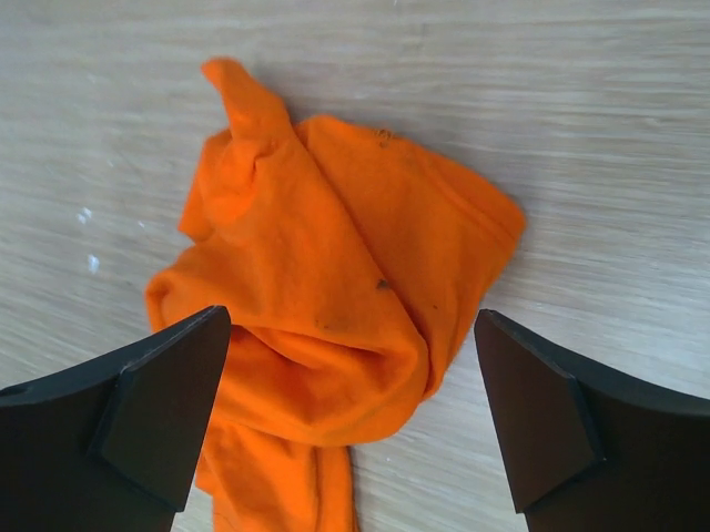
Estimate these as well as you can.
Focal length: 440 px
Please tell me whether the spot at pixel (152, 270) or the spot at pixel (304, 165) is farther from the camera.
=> the spot at pixel (152, 270)
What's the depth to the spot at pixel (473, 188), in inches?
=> about 8.9 inches
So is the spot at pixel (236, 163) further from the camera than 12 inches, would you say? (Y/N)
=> N
